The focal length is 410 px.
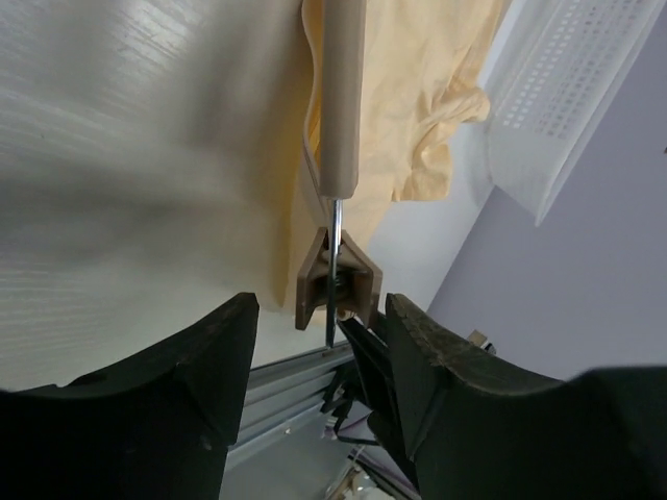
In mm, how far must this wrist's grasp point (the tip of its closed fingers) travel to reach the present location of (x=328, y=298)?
13

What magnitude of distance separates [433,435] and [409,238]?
40.8cm

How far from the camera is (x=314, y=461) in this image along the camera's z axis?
0.642 metres

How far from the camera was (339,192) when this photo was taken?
128 mm

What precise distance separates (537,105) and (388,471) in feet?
2.429

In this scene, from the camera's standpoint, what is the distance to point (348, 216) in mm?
313

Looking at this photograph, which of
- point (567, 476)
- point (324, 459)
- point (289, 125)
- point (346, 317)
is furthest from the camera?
point (324, 459)

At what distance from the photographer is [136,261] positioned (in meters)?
0.174

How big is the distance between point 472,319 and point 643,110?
1.590 feet

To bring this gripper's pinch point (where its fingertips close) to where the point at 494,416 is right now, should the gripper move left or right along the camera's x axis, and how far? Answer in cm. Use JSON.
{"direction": "right", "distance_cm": 2.6}

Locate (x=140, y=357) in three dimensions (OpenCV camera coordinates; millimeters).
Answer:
(-43, 22, 88)

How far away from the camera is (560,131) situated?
18.53 inches

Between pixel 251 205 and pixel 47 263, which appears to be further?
pixel 251 205

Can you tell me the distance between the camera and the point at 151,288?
18.8 centimetres

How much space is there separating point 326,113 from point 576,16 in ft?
1.812

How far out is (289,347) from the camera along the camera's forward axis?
34.4 cm

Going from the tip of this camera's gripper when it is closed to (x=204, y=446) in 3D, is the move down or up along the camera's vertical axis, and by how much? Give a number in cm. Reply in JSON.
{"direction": "down", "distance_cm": 2.8}

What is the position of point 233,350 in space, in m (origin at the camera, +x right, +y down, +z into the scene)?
(-0.031, 0.028, 0.121)

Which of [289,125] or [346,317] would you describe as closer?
[346,317]

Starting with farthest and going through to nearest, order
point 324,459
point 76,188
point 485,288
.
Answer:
point 485,288
point 324,459
point 76,188

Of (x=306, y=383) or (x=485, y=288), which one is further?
(x=485, y=288)

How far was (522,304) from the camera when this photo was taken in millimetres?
778

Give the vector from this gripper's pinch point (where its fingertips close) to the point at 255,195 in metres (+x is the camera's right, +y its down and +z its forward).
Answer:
(-0.037, -0.049, 0.069)

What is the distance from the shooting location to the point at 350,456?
2.863 ft

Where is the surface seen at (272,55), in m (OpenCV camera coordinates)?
(-0.029, -0.089, 0.181)

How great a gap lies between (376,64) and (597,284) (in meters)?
0.682

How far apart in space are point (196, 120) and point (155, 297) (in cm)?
8.5
